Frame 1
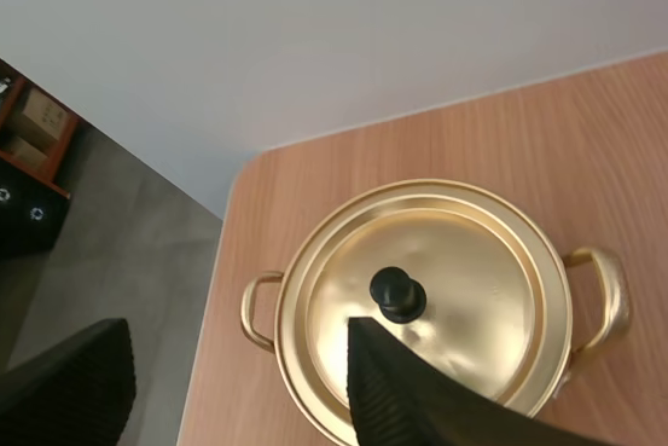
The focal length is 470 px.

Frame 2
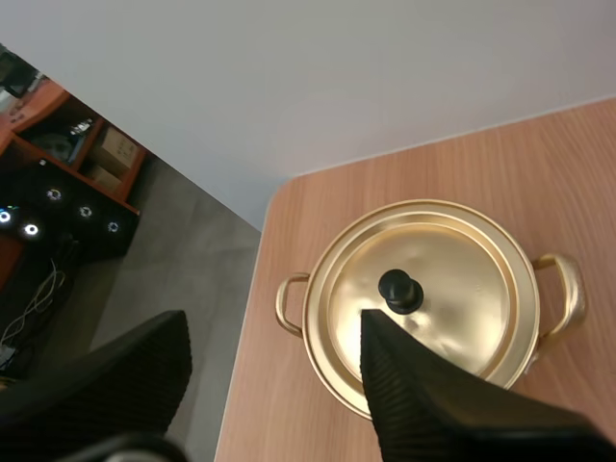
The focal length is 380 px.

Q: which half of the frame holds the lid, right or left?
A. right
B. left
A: A.
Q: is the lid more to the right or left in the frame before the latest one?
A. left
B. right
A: B.
